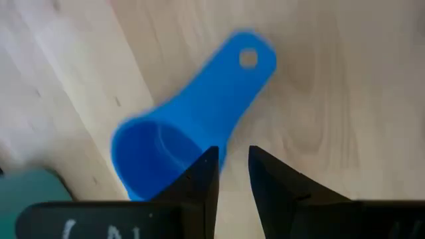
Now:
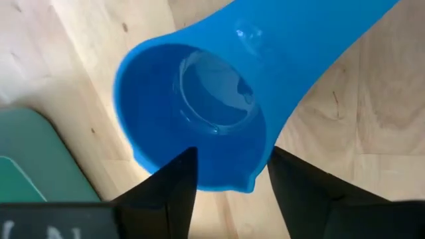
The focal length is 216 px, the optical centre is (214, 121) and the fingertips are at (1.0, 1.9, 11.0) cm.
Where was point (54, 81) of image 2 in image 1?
[63, 143]
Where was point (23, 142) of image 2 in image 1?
[37, 196]
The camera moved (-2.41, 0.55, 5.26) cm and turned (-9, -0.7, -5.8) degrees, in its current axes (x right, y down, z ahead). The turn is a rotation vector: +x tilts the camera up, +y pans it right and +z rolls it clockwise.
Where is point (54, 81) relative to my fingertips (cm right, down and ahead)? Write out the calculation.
In image 1: (63, 143)
Lens distortion: small
Without the rotation = (63, 143) rotated by (9, 0.7, 5.8) degrees = (67, 94)
Disparity in x = 67 − 54 = 13 px
Pixels from centre = 67 − 214 = -147 px
Depth = (focal length × move right − pixels from centre × move ahead) / disparity = (216 × (-2.41) − (-147) × 5.26) / 13 = (-520.56 − (-773.22)) / 13 = 252.66 / 13 = 19.4 cm
Right of the camera = (x − centre x) × depth / focal length = (54 − 214) × 19.4 / 216 = -14.4 cm
Down from the camera = (y − centre y) × depth / focal length = (81 − 121) × 19.4 / 216 = -3.6 cm
Offset = (right, down, depth) − fingertips = (-14.4, -3.6, 19.4) − (1.0, 1.9, 11.0) = (-15.4, -5.5, 8.4) cm
Between the fingers? no
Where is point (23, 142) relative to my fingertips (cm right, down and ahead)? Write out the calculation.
In image 1: (37, 196)
Lens distortion: small
Without the rotation = (37, 196) rotated by (9, 0.7, 5.8) degrees = (43, 142)
Disparity in x = 43 − 23 = 20 px
Pixels from centre = 43 − 214 = -171 px
Depth = (focal length × move right − pixels from centre × move ahead) / disparity = (216 × (-2.41) − (-171) × 5.26) / 20 = (-520.56 − (-899.46)) / 20 = 378.9 / 20 = 18.9 cm
Right of the camera ≈ -16.9 cm
Down from the camera ≈ 1.8 cm
Offset = (right, down, depth) − fingertips = (-16.9, 1.8, 18.9) − (1.0, 1.9, 11.0) = (-17.9, -0.1, 7.9) cm
Between the fingers? no
